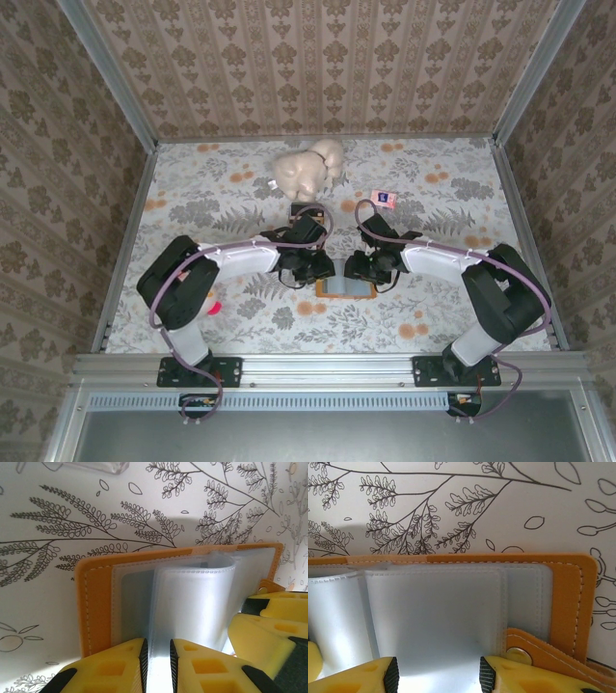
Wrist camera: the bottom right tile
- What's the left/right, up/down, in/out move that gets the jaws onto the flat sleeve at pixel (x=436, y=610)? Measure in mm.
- I'd say 2 millimetres left, 25 millimetres up and 5 millimetres forward.
